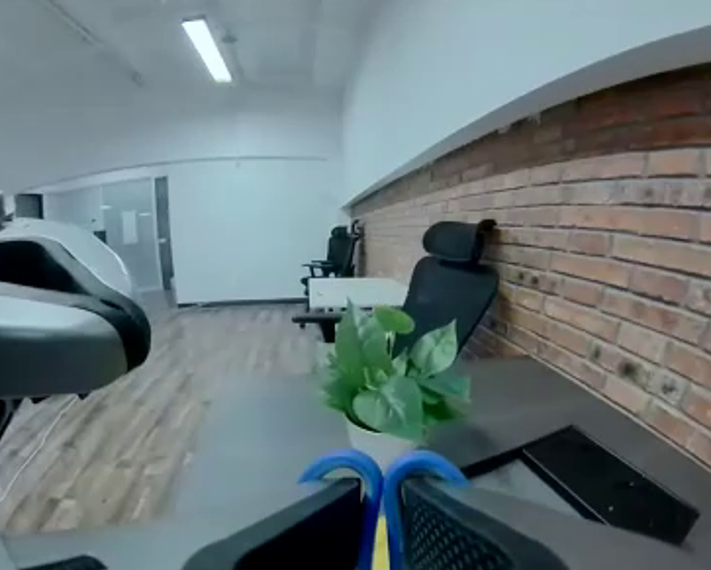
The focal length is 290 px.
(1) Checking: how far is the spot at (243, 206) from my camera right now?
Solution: roughly 402.4 cm
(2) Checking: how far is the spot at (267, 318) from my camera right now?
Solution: roughly 366.3 cm
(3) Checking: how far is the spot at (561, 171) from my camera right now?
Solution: roughly 64.8 cm
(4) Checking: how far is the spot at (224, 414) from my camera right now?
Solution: roughly 48.8 cm
